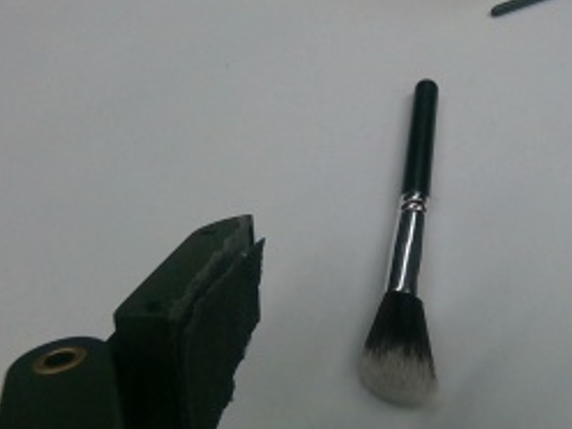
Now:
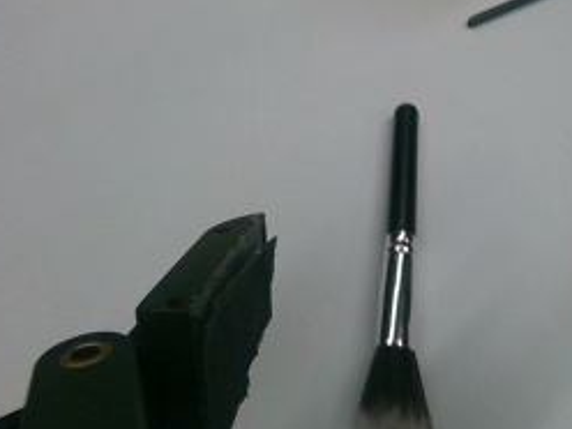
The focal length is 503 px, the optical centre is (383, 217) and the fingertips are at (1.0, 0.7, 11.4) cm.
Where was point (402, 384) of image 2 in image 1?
[407, 325]
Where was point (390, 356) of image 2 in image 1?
[398, 301]
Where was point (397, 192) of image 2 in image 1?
[413, 160]
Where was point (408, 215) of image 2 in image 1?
[423, 180]
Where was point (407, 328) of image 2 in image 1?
[415, 279]
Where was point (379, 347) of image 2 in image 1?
[387, 292]
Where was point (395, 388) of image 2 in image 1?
[400, 328]
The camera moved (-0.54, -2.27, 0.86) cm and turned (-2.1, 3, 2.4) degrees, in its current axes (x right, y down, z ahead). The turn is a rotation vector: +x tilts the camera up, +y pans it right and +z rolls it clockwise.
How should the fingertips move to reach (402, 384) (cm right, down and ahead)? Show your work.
In image 1: (407, 325)
Lens distortion: small
Corrected for the turn = (407, 325) rotated by (2.1, -3, -2.4) degrees = (385, 305)
Shift in y = 305 - 384 = -79 px
Pixels from centre = 305 - 217 = 88 px
Depth = (focal length × move down - pixels from centre × move ahead) / shift = (503 × (-2.27) - 88 × 0.86) / (-79) = (-1141.81 - 75.68) / (-79) = -1217.49 / (-79) = 15.4 cm
Right of the camera = (x - centre x) × depth / focal length = (402 - 383) × 15.4 / 503 = 0.6 cm
Down from the camera = (y - centre y) × depth / focal length = (384 - 217) × 15.4 / 503 = 5.1 cm
Offset = (right, down, depth) - fingertips = (0.6, 5.1, 15.4) - (1.0, 0.7, 11.4) = (-0.4, 4.4, 4.0) cm
Would the fingertips close on that exact spot? no
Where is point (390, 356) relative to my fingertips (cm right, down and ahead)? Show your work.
In image 1: (398, 301)
Lens distortion: small
Corrected for the turn = (398, 301) rotated by (2.1, -3, -2.4) degrees = (375, 282)
Shift in y = 282 - 356 = -74 px
Pixels from centre = 282 - 217 = 65 px
Depth = (focal length × move down - pixels from centre × move ahead) / shift = (503 × (-2.27) - 65 × 0.86) / (-74) = (-1141.81 - 55.9) / (-74) = -1197.71 / (-74) = 16.2 cm
Right of the camera = (x - centre x) × depth / focal length = (390 - 383) × 16.2 / 503 = 0.2 cm
Down from the camera = (y - centre y) × depth / focal length = (356 - 217) × 16.2 / 503 = 4.5 cm
Offset = (right, down, depth) - fingertips = (0.2, 4.5, 16.2) - (1.0, 0.7, 11.4) = (-0.8, 3.8, 4.8) cm
Would the fingertips close on that exact spot? no
